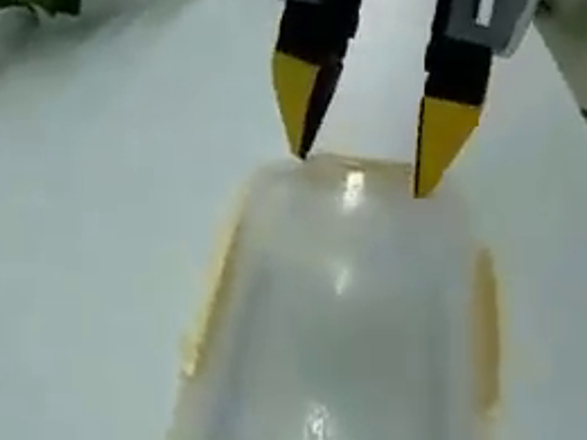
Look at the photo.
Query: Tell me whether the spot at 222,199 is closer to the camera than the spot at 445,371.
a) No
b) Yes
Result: a
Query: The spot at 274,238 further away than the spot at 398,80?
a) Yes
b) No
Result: b
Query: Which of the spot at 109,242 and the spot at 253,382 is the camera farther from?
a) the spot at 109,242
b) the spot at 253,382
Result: a
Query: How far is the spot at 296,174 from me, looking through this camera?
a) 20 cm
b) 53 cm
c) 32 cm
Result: c
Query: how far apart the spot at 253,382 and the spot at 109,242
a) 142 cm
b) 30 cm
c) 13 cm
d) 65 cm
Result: c
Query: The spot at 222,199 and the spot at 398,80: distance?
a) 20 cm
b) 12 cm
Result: a
